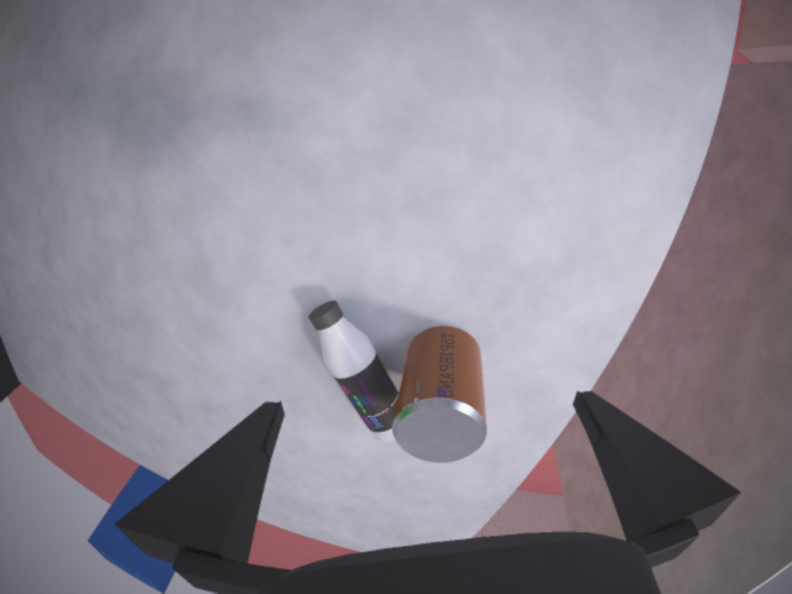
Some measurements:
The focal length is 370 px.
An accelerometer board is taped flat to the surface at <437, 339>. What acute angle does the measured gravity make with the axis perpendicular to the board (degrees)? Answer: 90
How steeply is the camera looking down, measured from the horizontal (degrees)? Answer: 62
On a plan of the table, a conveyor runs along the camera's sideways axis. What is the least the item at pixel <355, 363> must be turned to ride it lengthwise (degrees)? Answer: 66
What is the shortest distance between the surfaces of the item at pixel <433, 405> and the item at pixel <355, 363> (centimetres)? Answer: 1.8
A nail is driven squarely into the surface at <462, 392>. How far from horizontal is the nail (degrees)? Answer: 0
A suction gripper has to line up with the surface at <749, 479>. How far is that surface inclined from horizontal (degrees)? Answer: 90
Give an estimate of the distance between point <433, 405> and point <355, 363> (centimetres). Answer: 9.9
